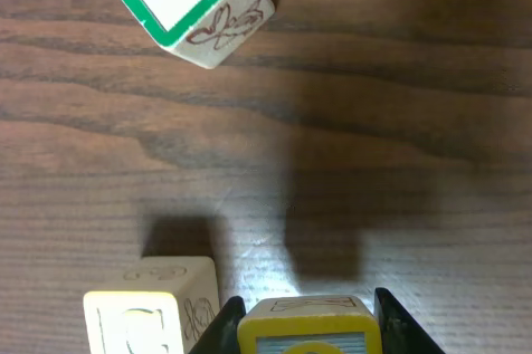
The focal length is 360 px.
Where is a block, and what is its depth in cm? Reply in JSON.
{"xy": [307, 336], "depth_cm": 7.5}
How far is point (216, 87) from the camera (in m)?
0.120
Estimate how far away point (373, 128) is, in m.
0.115
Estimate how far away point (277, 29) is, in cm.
11.4
